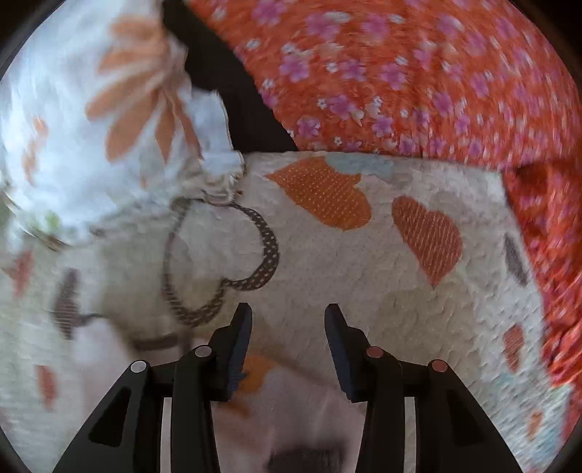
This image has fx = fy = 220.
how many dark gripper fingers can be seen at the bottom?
two fingers

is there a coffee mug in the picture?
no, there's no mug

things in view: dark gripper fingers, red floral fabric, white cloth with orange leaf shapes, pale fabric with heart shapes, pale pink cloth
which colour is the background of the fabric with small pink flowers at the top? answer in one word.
red

If you stretched a string from the point located at (363,291) straight to the pink cloth located at (302,418), how long would it be (cm)? Return JSON.
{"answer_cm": 10.5}

